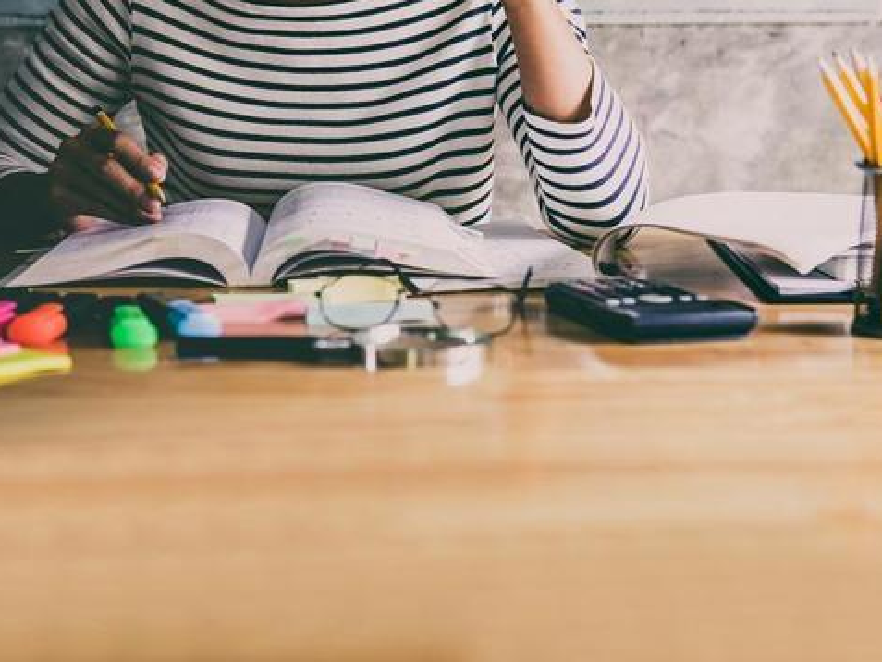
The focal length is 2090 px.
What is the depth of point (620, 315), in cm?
130.8
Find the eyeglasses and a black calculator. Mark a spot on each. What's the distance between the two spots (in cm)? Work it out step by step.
Eyeglasses: pixel (418, 306), depth ~ 136.8 cm
Black calculator: pixel (648, 309), depth ~ 131.7 cm
Difference across the image ~ 14.5 cm
Depth difference = 136.8 - 131.7 = 5.1 cm
Total distance = sqrt(difference across the image**2 + depth difference**2) = sqrt(14.5**2 + 5.1**2) = 15.4 cm
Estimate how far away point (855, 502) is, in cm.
100.8
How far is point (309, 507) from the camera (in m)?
0.997
